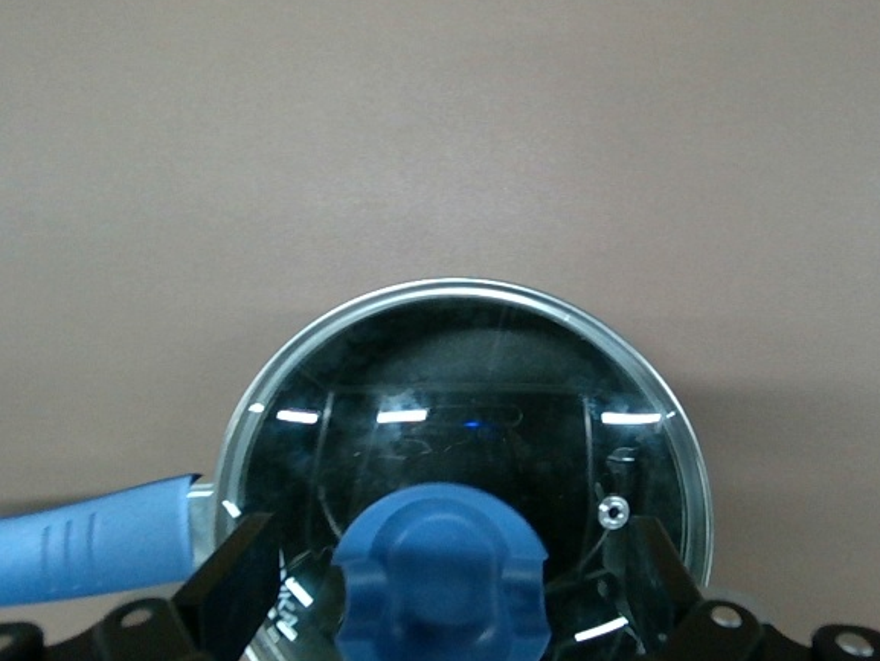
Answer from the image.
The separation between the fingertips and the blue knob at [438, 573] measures 1.2cm.
